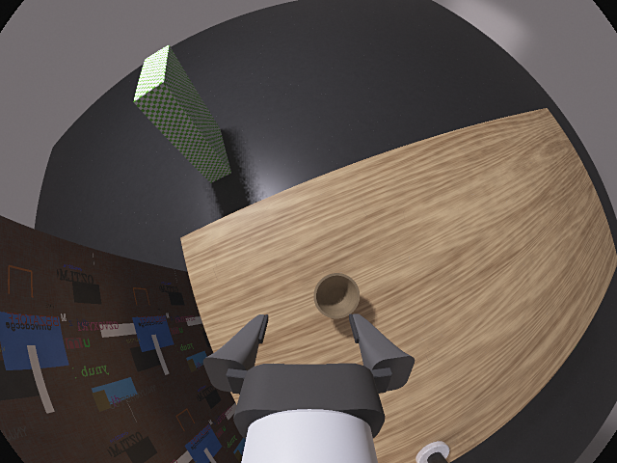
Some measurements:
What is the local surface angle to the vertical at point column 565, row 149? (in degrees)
90
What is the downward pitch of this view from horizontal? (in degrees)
74
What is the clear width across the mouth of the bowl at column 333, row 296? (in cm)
7.9
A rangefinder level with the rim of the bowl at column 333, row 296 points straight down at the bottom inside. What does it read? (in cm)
4.0
